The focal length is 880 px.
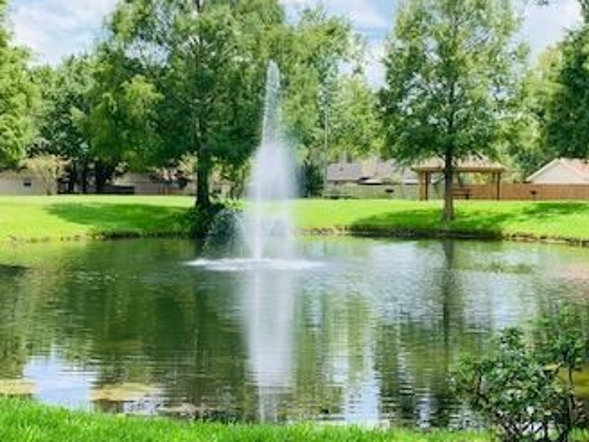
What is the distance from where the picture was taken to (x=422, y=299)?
18.1 meters

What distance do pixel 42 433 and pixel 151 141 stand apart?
34461 millimetres

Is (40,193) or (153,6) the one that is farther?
(40,193)

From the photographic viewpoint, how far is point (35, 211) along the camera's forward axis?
39514mm

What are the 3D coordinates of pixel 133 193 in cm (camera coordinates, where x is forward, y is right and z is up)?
(7408, -1324, 230)

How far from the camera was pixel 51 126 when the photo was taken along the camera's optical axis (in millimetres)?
67130

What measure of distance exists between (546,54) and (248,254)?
5041 cm

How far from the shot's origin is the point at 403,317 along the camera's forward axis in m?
15.8

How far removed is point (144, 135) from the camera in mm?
39369

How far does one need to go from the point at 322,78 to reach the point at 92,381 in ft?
208

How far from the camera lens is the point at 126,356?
12.3 meters

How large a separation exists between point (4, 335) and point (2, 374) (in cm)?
291

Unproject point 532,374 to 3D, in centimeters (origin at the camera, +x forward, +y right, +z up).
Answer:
(512, 141, -91)

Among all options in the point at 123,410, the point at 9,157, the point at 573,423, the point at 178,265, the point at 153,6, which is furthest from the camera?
the point at 153,6

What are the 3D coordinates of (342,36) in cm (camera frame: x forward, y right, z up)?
(7231, 396, 1514)

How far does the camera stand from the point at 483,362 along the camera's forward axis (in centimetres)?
548

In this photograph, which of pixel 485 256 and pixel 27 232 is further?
pixel 27 232

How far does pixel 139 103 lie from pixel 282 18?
8.44m

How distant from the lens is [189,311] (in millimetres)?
16333

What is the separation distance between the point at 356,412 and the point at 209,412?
156 cm

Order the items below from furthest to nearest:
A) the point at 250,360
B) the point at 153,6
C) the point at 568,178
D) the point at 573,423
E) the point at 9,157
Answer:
the point at 568,178 → the point at 153,6 → the point at 9,157 → the point at 250,360 → the point at 573,423

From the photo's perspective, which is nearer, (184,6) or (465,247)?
(465,247)

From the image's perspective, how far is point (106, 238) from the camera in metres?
36.5
